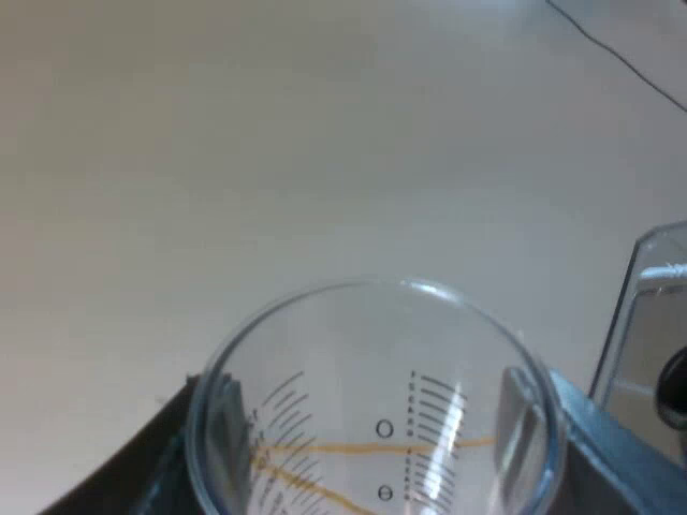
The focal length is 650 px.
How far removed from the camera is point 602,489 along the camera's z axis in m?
0.078

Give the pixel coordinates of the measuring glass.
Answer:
[377, 364]

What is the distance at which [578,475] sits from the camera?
85mm

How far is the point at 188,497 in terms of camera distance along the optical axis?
88 mm

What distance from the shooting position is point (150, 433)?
9.2cm

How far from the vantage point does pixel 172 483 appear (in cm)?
8.2

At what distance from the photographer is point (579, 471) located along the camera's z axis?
0.278 ft

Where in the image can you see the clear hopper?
(644,323)

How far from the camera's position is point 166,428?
0.094 metres

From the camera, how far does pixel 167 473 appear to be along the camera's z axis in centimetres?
8.3
